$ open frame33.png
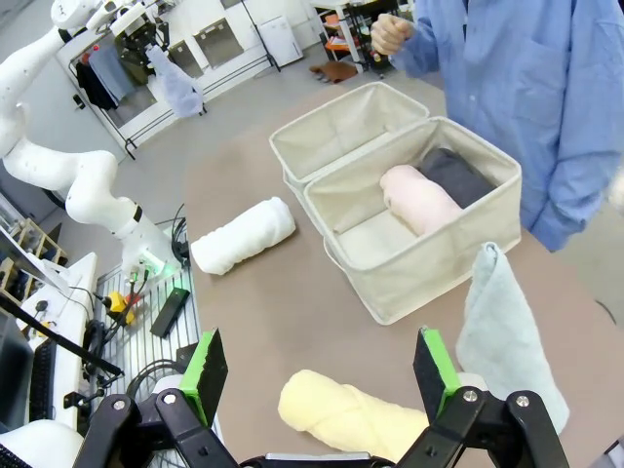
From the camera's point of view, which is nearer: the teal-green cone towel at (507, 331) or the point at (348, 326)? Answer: Going with the teal-green cone towel at (507, 331).
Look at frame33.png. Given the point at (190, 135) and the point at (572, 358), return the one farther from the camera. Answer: Looks like the point at (190, 135).
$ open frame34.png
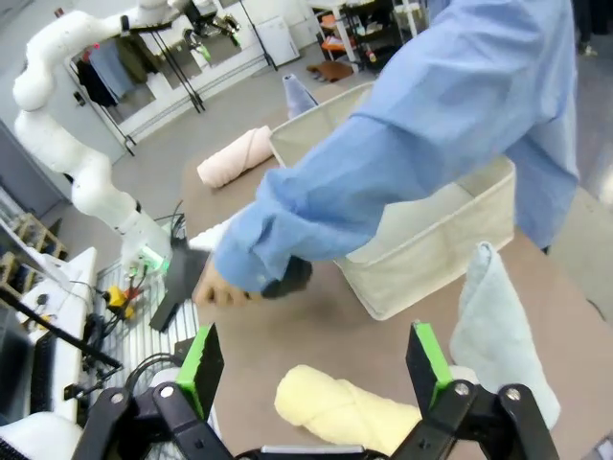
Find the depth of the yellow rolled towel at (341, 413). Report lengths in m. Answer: About 0.378 metres from the camera.
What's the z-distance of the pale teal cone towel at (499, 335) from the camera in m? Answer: Estimated at 0.315 metres.
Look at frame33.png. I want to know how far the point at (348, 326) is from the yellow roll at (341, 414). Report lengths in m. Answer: Approximately 0.176 metres.
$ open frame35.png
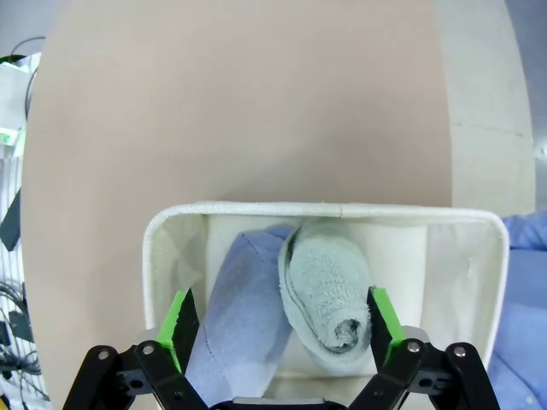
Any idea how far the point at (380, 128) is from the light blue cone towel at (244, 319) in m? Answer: It comes to 0.254 metres.
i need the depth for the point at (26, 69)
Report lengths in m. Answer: About 0.470 metres.
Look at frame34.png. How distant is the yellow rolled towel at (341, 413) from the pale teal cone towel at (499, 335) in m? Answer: That's roughly 0.203 metres.
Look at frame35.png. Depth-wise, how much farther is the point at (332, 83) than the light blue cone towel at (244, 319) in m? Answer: That's about 0.090 metres.
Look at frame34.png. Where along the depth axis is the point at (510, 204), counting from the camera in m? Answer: It's 0.445 metres away.
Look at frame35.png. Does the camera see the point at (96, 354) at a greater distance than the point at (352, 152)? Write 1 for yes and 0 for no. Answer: 0
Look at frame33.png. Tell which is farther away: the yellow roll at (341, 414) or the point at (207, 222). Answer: I'd go with the point at (207, 222).
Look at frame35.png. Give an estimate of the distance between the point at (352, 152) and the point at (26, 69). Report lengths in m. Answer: Around 0.694 metres, point to point.
